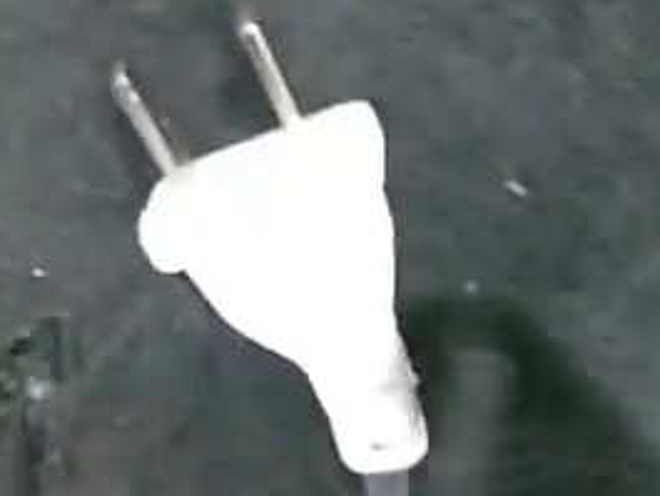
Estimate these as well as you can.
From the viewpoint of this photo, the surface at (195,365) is 13 cm away.
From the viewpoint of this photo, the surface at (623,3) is 11 cm away.
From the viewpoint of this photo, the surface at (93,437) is 13 cm away.
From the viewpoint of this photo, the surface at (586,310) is 12 cm away.
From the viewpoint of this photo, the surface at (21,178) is 12 cm away.
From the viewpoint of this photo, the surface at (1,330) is 13 cm away.
